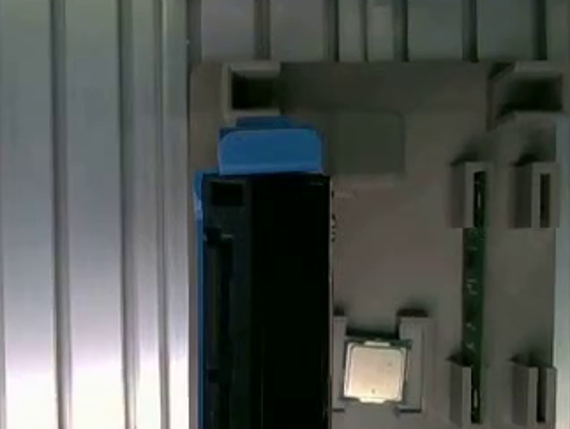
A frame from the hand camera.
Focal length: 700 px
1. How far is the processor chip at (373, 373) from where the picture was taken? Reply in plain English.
Looks like 15.3 inches.
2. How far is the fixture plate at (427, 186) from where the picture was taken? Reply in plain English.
Looks like 16.0 inches.
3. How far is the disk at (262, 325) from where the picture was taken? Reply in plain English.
Looks like 4.8 inches.
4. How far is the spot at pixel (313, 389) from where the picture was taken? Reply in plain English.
Looks like 4.8 inches.
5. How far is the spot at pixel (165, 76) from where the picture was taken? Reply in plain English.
Looks like 15.9 inches.
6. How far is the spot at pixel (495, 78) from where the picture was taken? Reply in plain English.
Looks like 16.0 inches.
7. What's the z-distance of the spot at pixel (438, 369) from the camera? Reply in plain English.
15.8 inches, roughly.
